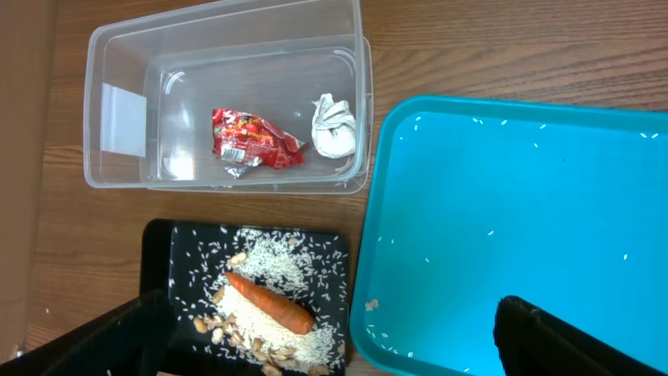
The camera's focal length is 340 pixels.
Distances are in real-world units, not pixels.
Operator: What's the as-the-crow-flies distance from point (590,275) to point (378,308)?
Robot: 215 mm
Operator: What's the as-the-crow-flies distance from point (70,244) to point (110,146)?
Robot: 223 mm
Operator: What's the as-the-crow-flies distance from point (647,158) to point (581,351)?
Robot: 368 mm
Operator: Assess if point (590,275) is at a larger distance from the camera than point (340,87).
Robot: no
